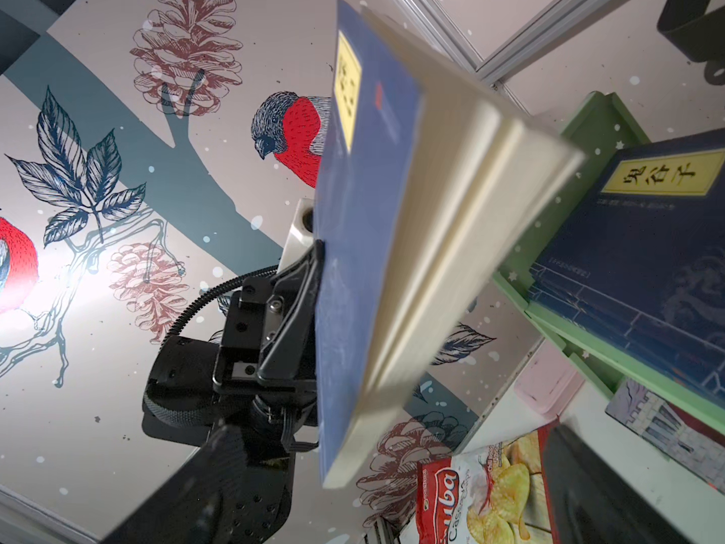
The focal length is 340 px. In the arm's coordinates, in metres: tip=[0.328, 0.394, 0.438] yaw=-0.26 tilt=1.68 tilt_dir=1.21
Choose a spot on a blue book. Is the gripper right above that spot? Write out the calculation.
Blue book: at (711, 261)
Spot straight below the gripper: (395, 442)
Gap right in the image ≈ 0.133 m
Gap up in the image ≈ 0.102 m
Image right, in the arm's axes = (cos(yaw), sin(yaw)) = (cos(-0.26), sin(-0.26)) = (0.966, -0.257)
Image up, in the arm's axes = (-sin(yaw), cos(yaw)) = (0.257, 0.966)
Move = gap right · image right + gap up · image up = 0.133 · (0.966, -0.257) + 0.102 · (0.257, 0.966) = (0.155, 0.064) m
Goal = tip + move = (0.328, 0.394) + (0.155, 0.064) = (0.483, 0.458) m
Length of the move = √(0.155² + 0.064²) = 0.168 m
Lined up (within 0.02 m)? 0.168 ≥ 0.02, so no
